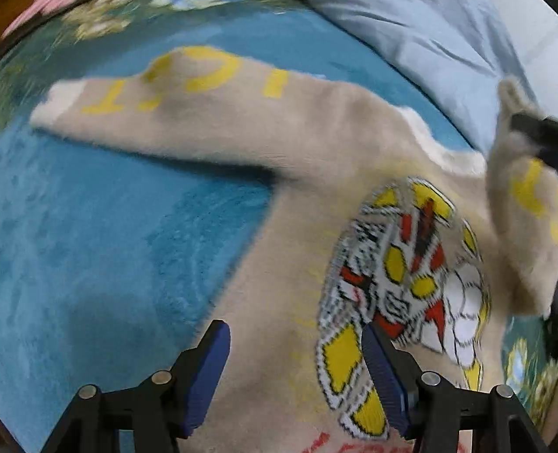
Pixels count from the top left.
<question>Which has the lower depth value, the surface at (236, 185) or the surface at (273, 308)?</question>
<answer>The surface at (273, 308)</answer>
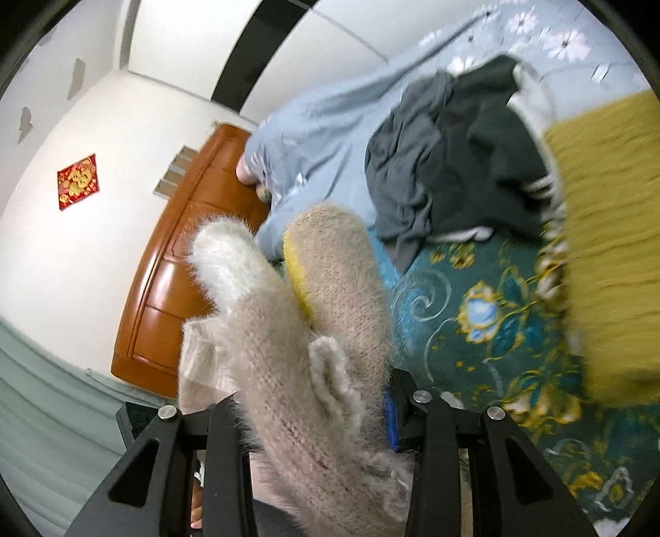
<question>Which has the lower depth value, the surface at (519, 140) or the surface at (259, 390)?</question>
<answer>The surface at (259, 390)</answer>
